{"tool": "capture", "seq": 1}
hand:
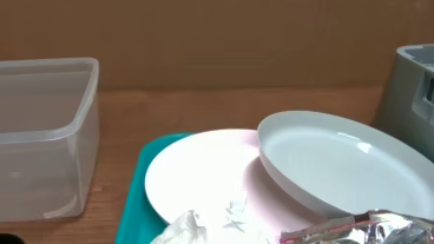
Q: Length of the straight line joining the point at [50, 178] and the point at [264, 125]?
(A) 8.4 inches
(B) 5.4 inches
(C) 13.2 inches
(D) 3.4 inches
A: (A) 8.4 inches
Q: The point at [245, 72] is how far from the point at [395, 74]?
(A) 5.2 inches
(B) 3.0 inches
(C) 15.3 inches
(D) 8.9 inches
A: (D) 8.9 inches
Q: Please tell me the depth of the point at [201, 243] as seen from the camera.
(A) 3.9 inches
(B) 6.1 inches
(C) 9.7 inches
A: (C) 9.7 inches
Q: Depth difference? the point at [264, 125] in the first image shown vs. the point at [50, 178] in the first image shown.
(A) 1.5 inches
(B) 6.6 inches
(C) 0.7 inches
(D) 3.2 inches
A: (D) 3.2 inches
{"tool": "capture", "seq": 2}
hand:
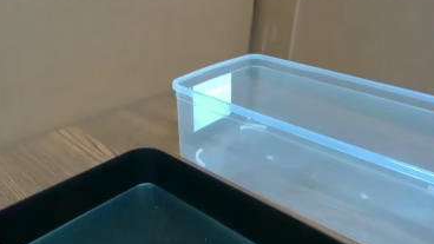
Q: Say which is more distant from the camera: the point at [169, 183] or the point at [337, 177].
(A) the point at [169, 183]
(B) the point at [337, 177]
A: (A) the point at [169, 183]
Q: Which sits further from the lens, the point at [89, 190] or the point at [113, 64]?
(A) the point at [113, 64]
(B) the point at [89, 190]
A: (A) the point at [113, 64]
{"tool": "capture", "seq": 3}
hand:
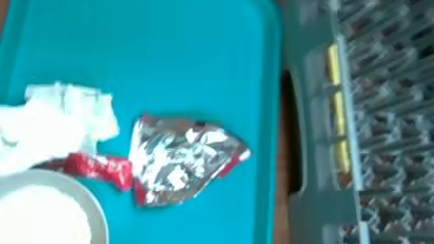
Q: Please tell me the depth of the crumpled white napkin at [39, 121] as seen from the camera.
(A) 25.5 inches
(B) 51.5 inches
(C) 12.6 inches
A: (C) 12.6 inches
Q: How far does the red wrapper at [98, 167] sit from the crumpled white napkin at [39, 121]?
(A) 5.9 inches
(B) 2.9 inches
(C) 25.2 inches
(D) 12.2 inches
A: (B) 2.9 inches
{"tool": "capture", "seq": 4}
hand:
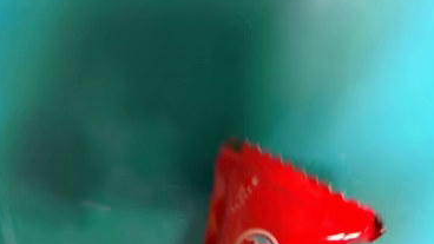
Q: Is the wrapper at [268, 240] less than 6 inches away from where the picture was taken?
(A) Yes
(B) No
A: (A) Yes
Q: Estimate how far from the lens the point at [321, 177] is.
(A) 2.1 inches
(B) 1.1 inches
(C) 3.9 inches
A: (C) 3.9 inches
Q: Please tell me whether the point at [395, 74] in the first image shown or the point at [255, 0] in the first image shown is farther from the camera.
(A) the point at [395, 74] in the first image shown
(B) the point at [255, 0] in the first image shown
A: (B) the point at [255, 0] in the first image shown
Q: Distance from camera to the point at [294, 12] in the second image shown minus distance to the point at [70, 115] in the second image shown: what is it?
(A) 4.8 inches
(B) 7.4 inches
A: (B) 7.4 inches
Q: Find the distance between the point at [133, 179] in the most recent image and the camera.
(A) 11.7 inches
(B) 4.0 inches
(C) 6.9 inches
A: (B) 4.0 inches
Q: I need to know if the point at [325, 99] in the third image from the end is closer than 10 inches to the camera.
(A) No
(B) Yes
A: (A) No
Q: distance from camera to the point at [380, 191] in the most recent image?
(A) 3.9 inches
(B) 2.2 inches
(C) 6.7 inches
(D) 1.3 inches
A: (A) 3.9 inches
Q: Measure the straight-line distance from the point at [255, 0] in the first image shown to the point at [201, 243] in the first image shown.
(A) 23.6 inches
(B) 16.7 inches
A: (B) 16.7 inches
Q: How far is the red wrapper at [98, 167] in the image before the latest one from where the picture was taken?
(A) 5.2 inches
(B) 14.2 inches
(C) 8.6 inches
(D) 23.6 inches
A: (B) 14.2 inches
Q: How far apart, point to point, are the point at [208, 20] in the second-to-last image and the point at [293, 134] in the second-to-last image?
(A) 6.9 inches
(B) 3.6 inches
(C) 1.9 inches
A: (A) 6.9 inches
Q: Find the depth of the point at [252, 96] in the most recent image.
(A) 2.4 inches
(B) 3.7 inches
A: (B) 3.7 inches
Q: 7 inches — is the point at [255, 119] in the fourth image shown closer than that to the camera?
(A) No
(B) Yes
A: (B) Yes
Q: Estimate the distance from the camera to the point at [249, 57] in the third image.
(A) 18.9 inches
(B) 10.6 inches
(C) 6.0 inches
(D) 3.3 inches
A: (A) 18.9 inches
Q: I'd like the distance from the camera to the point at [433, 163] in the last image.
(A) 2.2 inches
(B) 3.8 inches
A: (B) 3.8 inches
